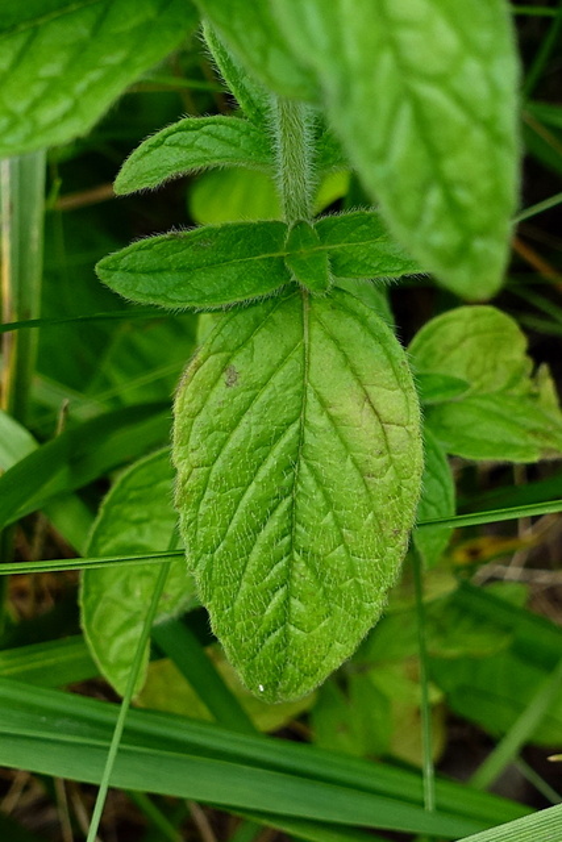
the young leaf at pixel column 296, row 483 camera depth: 13.9 cm
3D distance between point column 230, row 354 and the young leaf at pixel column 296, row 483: 1.5 cm
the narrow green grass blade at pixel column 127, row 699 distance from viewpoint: 15.5 cm
